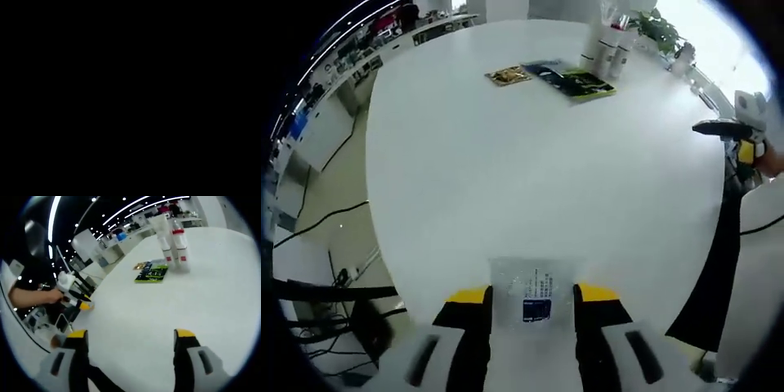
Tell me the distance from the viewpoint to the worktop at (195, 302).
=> about 15.1 cm
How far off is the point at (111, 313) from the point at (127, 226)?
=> about 598.3 cm
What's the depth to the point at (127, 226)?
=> about 433.1 cm
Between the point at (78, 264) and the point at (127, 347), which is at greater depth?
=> the point at (78, 264)
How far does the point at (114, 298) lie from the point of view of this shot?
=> about 33.1 cm
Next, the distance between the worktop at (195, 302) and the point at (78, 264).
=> about 555.9 cm
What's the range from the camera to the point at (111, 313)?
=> about 27.7 cm
